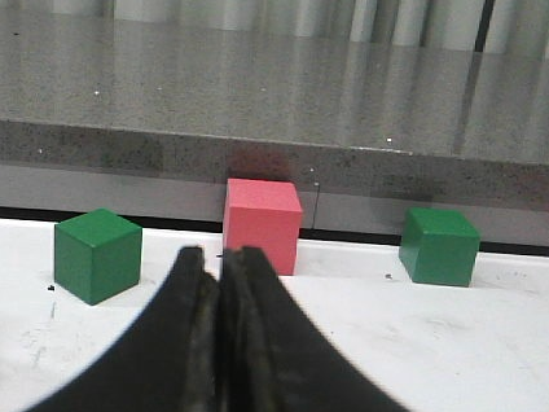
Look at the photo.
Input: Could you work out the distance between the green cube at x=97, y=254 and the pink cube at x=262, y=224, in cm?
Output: About 13.5 cm, straight-line.
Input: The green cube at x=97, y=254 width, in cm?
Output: 6.4 cm, roughly.
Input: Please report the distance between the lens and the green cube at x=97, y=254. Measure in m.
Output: I'd say 0.458 m.
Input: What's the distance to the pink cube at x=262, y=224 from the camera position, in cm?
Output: It's 51.6 cm away.
